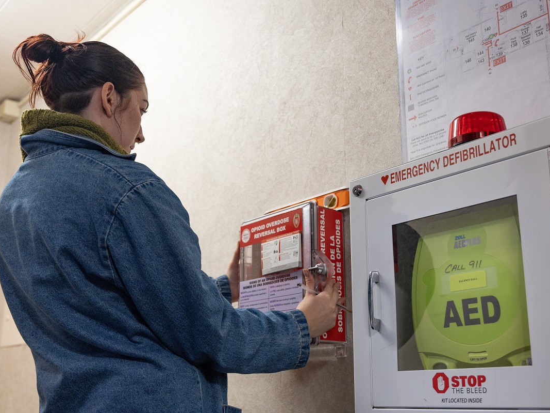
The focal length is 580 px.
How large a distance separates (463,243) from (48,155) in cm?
77

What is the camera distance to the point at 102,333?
100 centimetres

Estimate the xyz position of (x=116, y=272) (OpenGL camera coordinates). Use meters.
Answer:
(-0.27, -0.11, -1.01)

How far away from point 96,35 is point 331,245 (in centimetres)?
224

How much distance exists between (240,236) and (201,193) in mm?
573

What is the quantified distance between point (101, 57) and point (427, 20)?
77 centimetres

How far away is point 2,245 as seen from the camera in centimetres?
112

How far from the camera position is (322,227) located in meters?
1.39

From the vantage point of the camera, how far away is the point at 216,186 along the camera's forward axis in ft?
6.76

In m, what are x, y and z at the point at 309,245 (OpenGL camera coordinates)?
(0.08, -0.09, -1.35)

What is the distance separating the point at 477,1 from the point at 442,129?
0.99 feet

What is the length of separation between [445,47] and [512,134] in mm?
544

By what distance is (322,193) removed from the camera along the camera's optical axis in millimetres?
1585

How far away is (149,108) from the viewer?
8.41 feet

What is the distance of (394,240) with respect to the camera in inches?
41.9

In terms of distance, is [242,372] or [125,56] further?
[125,56]

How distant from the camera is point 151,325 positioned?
1.00 meters

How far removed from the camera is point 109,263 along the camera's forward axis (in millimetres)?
1000

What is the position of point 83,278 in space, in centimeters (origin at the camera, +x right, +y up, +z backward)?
(-33, -12, -101)

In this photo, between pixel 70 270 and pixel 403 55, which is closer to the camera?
pixel 70 270

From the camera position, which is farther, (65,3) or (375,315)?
(65,3)

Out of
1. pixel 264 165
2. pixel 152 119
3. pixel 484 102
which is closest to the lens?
pixel 484 102

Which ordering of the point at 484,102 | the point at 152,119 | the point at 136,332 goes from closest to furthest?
the point at 136,332 < the point at 484,102 < the point at 152,119
